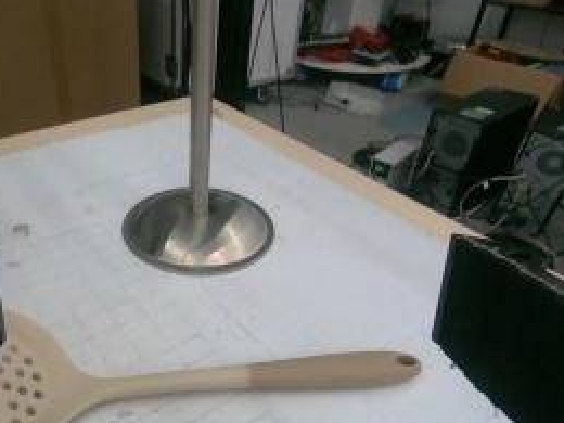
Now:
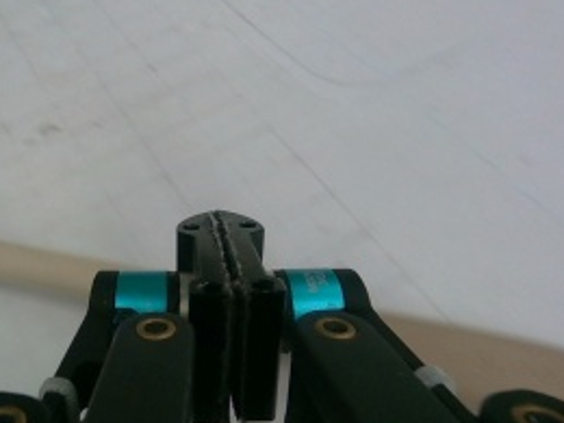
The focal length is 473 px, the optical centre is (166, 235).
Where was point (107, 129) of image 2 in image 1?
[164, 414]
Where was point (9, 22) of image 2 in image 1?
[86, 327]
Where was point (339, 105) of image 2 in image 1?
[310, 395]
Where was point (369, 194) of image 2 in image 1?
out of view
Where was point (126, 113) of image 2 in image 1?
[175, 402]
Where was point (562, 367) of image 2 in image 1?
out of view
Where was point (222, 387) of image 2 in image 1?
on the gripper
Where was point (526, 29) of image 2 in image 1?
[415, 337]
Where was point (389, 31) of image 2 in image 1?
[334, 338]
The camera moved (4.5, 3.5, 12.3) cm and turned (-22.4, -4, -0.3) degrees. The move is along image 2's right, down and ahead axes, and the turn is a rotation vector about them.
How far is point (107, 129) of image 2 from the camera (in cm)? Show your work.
Match in image 1: (164, 414)
Lens distortion: small
Corrected for the turn = (164, 414) rotated by (22.4, 4, 0.3) degrees = (196, 221)
Shift in y = 221 - 129 = 92 px
Pixels from centre = 221 - 235 = -14 px
Depth = (focal length * move down - pixels from centre * move ahead) / shift = (473 * 3.5 - (-14) * 12.3) / 92 = (1655.5 - (-172.2)) / 92 = 1827.7 / 92 = 19.9 cm
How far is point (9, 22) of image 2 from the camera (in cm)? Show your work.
Match in image 1: (86, 327)
Lens distortion: small
Corrected for the turn = (86, 327) rotated by (22.4, 4, 0.3) degrees = (120, 139)
Shift in y = 139 - 22 = 117 px
Pixels from centre = 139 - 235 = -96 px
Depth = (focal length * move down - pixels from centre * move ahead) / shift = (473 * 3.5 - (-96) * 12.3) / 117 = (1655.5 - (-1180.8)) / 117 = 2836.3 / 117 = 24.2 cm
